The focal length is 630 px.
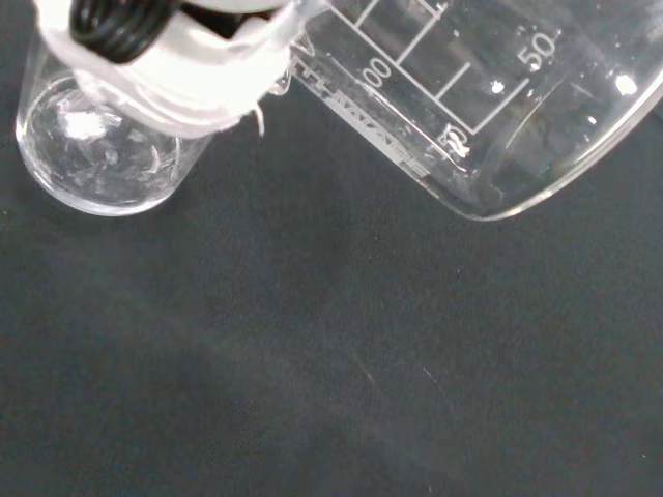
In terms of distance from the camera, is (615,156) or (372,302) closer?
(372,302)

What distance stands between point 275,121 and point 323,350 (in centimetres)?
11.2

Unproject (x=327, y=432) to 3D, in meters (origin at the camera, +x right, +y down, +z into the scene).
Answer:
(-0.003, 0.075, 0.261)

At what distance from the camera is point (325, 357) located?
27.2cm

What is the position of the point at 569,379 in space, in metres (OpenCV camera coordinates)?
(0.127, 0.071, 0.346)

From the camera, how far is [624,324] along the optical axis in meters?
0.388

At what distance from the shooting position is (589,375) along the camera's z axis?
35.6cm

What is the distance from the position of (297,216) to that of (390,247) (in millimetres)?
52

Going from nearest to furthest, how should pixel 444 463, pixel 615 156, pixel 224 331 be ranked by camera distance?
pixel 224 331 < pixel 444 463 < pixel 615 156

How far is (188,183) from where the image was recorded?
0.268m

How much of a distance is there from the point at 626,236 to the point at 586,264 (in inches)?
2.07

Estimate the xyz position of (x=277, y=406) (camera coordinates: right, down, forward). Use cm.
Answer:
(-2.3, 6.3, 25.3)

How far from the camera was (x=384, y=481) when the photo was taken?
0.266 m

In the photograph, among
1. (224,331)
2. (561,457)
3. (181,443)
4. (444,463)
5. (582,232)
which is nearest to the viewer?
(181,443)

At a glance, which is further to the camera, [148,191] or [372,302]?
[372,302]

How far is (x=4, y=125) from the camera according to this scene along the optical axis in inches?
9.31

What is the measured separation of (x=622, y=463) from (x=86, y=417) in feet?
0.909

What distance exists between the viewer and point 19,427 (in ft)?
0.674

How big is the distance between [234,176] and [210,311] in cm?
6.4

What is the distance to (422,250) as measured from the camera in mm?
324

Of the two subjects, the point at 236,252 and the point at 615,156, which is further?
the point at 615,156

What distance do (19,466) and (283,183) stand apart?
155 millimetres

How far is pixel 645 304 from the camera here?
40.6cm
